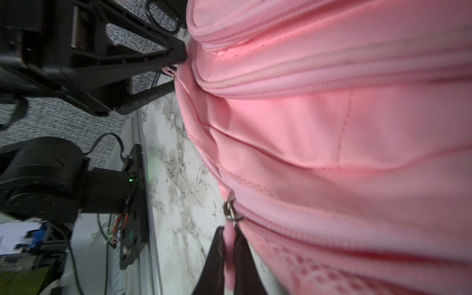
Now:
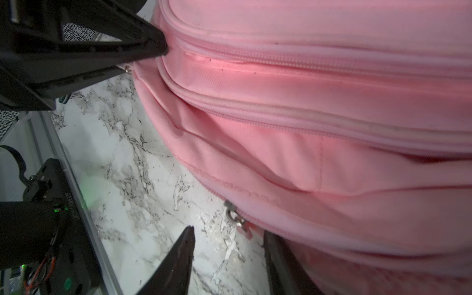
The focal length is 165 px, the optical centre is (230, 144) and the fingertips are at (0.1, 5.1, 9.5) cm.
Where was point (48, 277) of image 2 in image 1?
[124, 226]
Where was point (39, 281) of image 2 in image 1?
[120, 228]
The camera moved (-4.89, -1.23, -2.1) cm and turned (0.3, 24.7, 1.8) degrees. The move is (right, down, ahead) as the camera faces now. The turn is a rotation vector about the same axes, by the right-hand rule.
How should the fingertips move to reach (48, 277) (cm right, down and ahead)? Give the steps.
Same point in image 1: (124, 226)
Lens distortion: small
Corrected for the turn = (124, 226) rotated by (-0.3, -24.7, -1.8) degrees = (-24, 280)
Shift in x = -24 - 48 = -72 px
Pixels from centre = -24 - 230 = -254 px
Depth = (focal length * move right - pixels from centre * move ahead) / shift = (165 * (-4.89) - (-254) * (-2.1)) / (-72) = (-806.85 - 533.4) / (-72) = -1340.25 / (-72) = 18.6 cm
Right of the camera: about -20.6 cm
Down from the camera: about 14.1 cm
From the fingertips = (right, down, depth) - fingertips = (-20.6, 14.1, 18.6) - (0.1, 5.1, 9.5) = (-20.7, 9.0, 9.1) cm
Would closing now pinch that exact spot? no
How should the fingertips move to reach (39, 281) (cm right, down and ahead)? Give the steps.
Same point in image 1: (120, 228)
Lens distortion: small
Corrected for the turn = (120, 228) rotated by (-0.3, -24.7, -1.8) degrees = (-33, 285)
Shift in x = -33 - 39 = -72 px
Pixels from centre = -33 - 230 = -263 px
Depth = (focal length * move right - pixels from centre * move ahead) / shift = (165 * (-4.89) - (-263) * (-2.1)) / (-72) = (-806.85 - 552.3) / (-72) = -1359.15 / (-72) = 18.9 cm
Right of the camera: about -22.0 cm
Down from the camera: about 14.7 cm
From the fingertips = (right, down, depth) - fingertips = (-22.0, 14.7, 18.9) - (0.1, 5.1, 9.5) = (-22.1, 9.6, 9.4) cm
Would closing now pinch that exact spot? no
